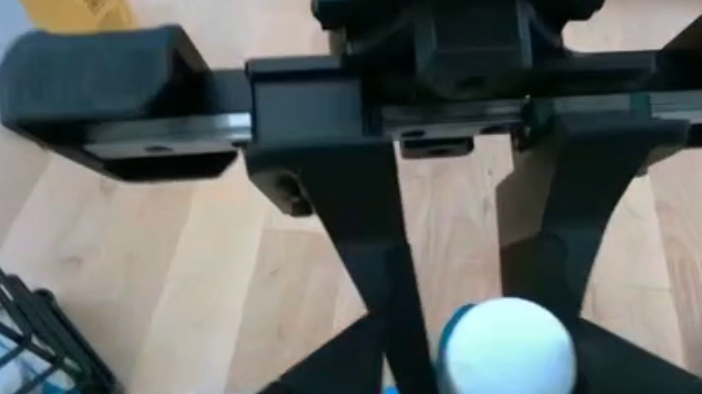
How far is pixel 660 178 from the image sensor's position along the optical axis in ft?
1.052

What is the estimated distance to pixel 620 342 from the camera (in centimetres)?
8.3

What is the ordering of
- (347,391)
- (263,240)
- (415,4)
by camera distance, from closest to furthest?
(347,391) → (415,4) → (263,240)

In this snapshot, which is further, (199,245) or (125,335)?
(199,245)

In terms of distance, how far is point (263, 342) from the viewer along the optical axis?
10.74 inches

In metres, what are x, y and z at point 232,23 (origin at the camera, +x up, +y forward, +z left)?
(0.128, 0.419, 0.086)

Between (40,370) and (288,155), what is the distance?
0.557 ft

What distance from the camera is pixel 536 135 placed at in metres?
0.123

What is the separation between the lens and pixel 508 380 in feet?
0.277

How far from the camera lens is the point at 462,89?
0.111 metres

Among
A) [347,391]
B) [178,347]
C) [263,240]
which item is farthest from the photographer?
[263,240]

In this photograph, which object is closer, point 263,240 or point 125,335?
point 125,335

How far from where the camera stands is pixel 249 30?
413 mm

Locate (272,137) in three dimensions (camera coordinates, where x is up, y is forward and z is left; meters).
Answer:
(0.011, 0.106, 0.015)

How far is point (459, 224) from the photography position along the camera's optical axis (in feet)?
1.011

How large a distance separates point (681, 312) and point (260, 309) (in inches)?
8.98

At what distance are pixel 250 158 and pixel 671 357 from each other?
25.4 cm

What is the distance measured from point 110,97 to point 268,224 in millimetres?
214

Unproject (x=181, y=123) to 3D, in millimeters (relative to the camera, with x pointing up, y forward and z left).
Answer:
(15, 121, 36)

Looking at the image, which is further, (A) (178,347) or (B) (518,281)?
(A) (178,347)

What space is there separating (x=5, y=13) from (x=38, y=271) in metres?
0.130

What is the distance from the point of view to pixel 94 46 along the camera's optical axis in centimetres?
10.5

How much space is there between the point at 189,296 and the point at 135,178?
154 mm
